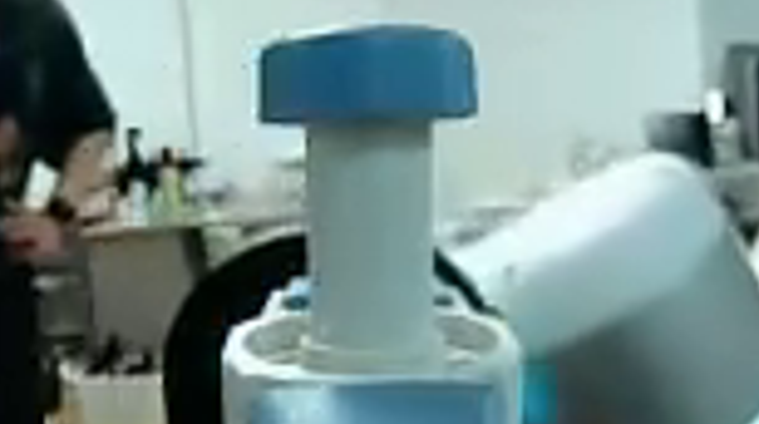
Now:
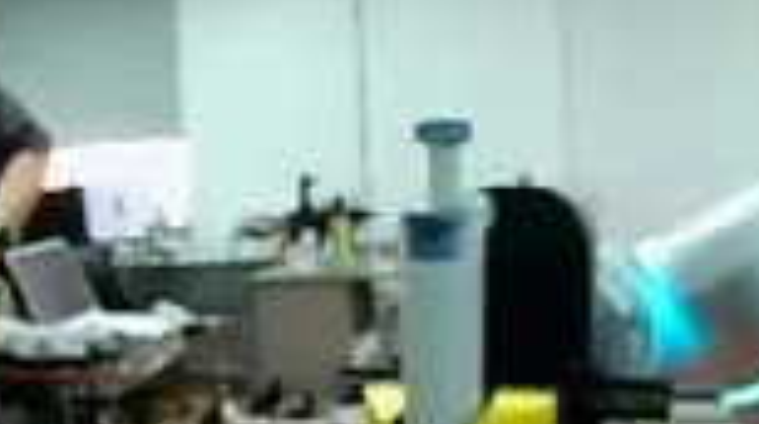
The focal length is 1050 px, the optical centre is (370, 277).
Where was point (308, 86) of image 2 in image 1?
[128, 37]
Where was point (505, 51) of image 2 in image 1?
out of view
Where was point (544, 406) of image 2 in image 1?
moved
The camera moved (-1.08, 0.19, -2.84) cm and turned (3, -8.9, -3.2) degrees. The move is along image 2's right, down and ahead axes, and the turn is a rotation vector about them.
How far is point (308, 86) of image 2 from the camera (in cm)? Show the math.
Match in image 1: (128, 37)
Lens distortion: too large to triangulate
Depth by eye ≈ 557.6 cm
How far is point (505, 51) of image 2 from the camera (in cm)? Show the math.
Match in image 1: out of view, so can't triangulate
Depth by eye ≈ 516.9 cm
